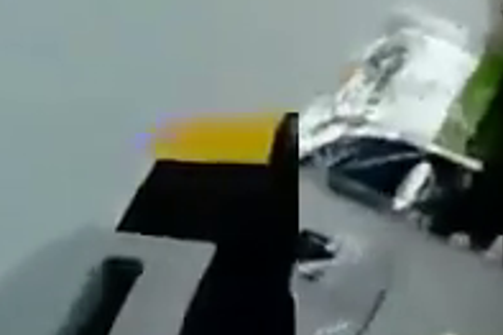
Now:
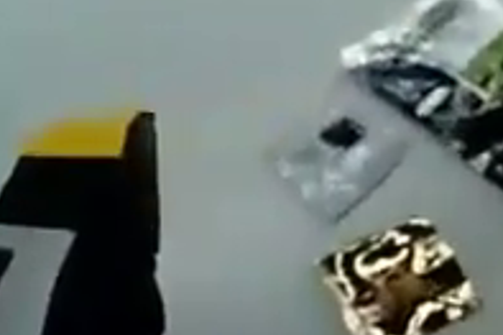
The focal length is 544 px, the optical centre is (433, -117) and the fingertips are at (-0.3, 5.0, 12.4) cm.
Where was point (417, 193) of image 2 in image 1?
[428, 308]
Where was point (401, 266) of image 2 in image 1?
out of view
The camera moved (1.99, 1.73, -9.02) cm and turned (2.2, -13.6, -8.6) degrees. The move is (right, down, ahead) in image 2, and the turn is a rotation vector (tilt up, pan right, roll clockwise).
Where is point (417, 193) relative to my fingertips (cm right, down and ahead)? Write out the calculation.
Same point in image 1: (428, 308)
Lens distortion: too large to triangulate
Depth ≈ 25.2 cm
Right of the camera ≈ -0.9 cm
Down from the camera ≈ 16.2 cm
From the fingertips = (right, down, depth) - fingertips = (-0.9, 16.2, 25.2) - (-0.3, 5.0, 12.4) = (-0.6, 11.2, 12.8) cm
Would the fingertips close on that exact spot? no
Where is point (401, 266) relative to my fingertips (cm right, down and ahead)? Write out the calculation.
Same point in image 1: out of view, so can't triangulate
Depth ≈ 21.4 cm
Right of the camera ≈ -1.6 cm
Down from the camera ≈ 18.4 cm
From the fingertips = (right, down, depth) - fingertips = (-1.6, 18.4, 21.4) - (-0.3, 5.0, 12.4) = (-1.3, 13.4, 9.0) cm
Would the fingertips close on that exact spot? no
